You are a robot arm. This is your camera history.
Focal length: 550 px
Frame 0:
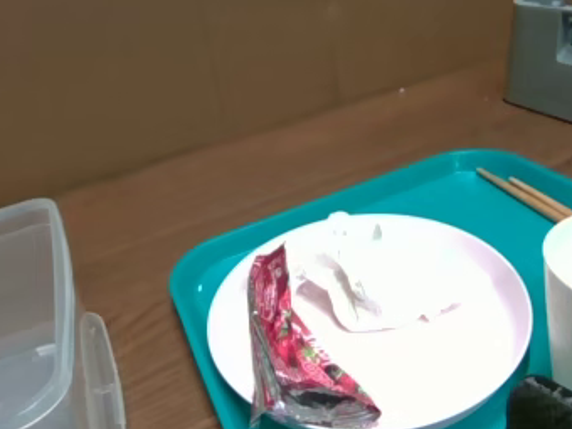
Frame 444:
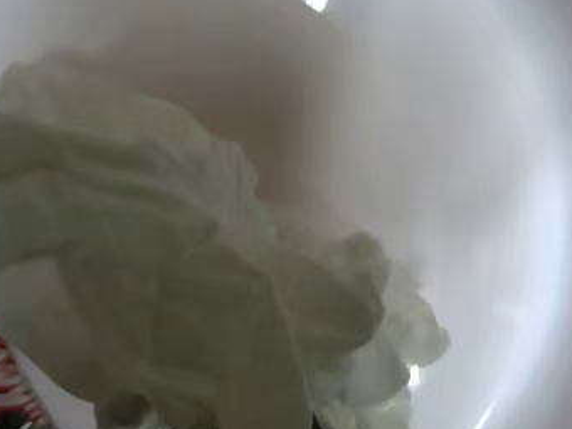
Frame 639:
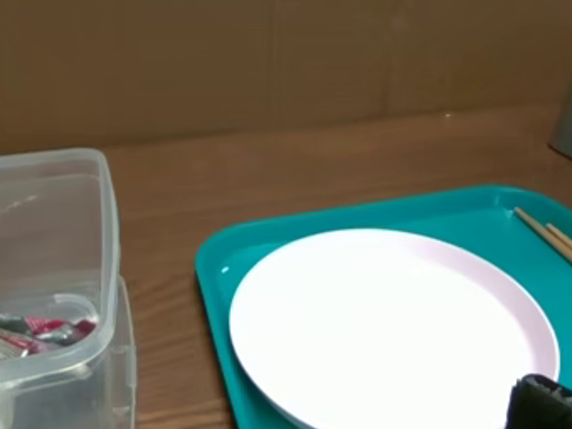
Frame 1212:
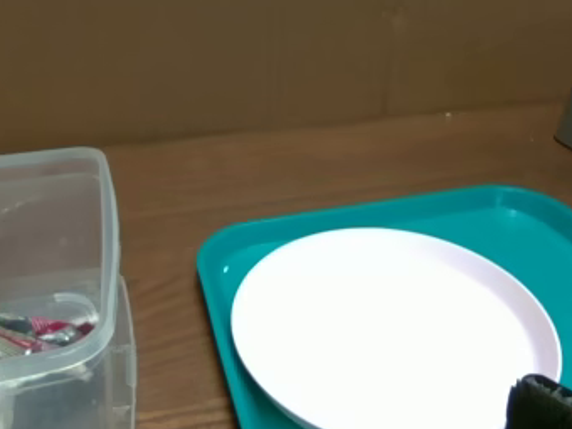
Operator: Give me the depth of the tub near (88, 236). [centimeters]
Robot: 35.3 centimeters.
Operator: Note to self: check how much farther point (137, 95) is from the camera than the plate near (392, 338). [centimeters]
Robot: 23.2 centimeters.
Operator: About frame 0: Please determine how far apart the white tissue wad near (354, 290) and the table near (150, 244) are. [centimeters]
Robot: 21.3 centimeters.
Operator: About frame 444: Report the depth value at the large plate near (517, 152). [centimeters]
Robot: 9.6 centimeters.
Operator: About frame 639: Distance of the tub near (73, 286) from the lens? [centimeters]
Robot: 36.6 centimeters.
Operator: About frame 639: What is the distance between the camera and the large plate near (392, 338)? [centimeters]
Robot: 34.0 centimeters.
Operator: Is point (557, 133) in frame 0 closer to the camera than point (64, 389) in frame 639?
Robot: No.
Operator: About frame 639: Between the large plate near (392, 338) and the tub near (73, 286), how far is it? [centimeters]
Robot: 21.4 centimeters.
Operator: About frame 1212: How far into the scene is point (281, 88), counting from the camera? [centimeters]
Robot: 61.2 centimeters.
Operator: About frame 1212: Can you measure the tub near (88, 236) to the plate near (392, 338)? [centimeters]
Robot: 20.5 centimeters.
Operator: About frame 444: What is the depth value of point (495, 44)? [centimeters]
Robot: 9.0 centimeters.
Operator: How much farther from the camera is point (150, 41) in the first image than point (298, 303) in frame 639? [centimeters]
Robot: 19.2 centimeters.
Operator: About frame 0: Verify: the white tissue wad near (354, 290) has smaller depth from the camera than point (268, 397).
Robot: No.
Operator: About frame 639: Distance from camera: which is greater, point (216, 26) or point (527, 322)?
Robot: Point (216, 26).
